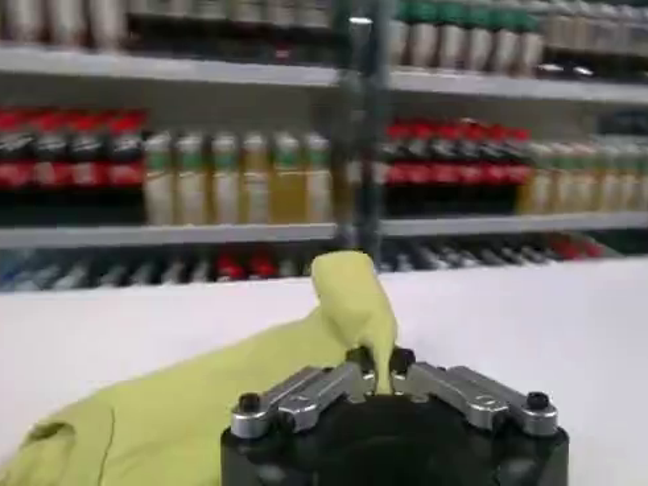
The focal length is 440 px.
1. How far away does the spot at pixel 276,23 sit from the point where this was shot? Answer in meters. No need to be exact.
approximately 0.99 meters
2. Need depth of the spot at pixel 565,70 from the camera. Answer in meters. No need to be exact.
approximately 1.15 meters
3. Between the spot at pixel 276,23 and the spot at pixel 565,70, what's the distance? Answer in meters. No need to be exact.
approximately 0.78 meters
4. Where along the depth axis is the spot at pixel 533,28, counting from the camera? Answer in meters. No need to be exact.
approximately 1.08 meters
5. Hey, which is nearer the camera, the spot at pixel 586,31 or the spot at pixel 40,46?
the spot at pixel 40,46
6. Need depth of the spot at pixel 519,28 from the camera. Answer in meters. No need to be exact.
approximately 1.08 meters
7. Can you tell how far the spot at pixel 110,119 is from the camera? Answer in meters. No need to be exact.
approximately 1.03 meters
